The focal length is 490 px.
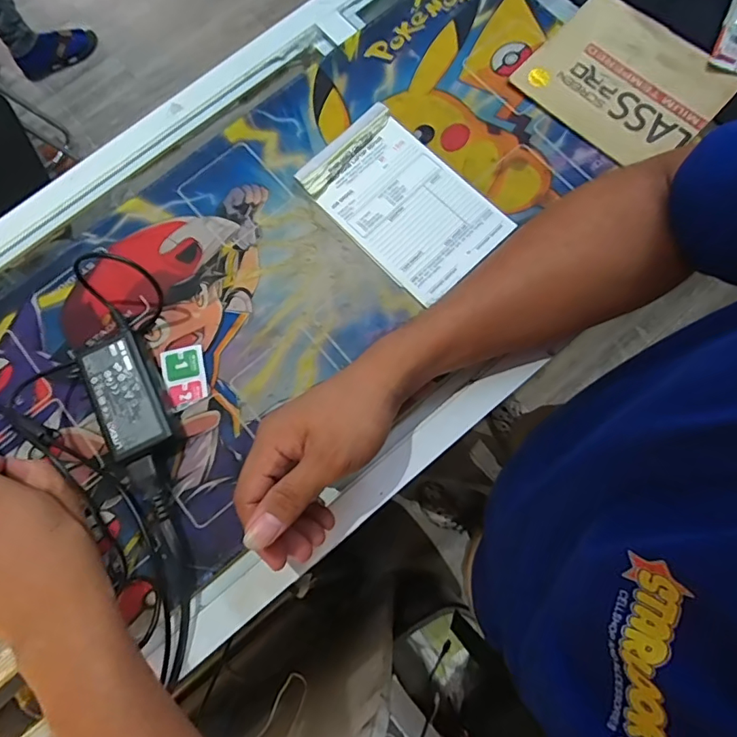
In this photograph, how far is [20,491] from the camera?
1.037 feet

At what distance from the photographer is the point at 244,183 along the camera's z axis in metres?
0.433

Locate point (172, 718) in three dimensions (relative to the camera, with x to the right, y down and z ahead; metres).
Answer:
(-0.115, 0.205, 0.291)

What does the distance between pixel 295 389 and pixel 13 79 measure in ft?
7.059

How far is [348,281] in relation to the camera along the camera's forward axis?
40.8 centimetres

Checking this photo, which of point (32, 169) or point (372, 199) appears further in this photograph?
point (32, 169)

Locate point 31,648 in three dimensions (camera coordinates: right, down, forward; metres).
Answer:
(-0.194, 0.161, 0.285)

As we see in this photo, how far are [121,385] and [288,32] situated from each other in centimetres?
36.9

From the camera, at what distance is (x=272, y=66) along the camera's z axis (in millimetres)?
468

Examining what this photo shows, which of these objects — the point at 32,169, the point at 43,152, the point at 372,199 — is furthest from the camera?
the point at 43,152

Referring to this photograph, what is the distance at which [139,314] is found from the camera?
41.0cm

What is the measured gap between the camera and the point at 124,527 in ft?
1.230

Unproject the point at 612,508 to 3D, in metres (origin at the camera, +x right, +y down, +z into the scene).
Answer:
(0.141, 0.081, 0.286)

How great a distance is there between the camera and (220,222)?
42.4 centimetres

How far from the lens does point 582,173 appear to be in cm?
42.2

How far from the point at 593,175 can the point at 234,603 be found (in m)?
0.453

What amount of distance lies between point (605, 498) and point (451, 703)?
1.047 metres

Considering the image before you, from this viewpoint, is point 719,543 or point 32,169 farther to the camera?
point 32,169

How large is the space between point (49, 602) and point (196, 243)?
0.280 m

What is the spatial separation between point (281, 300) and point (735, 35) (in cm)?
47.2

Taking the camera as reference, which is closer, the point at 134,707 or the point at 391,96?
the point at 134,707

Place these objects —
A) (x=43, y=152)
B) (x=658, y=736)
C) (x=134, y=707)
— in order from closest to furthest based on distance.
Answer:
(x=658, y=736), (x=134, y=707), (x=43, y=152)

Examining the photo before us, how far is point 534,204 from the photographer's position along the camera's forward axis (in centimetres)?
41.3
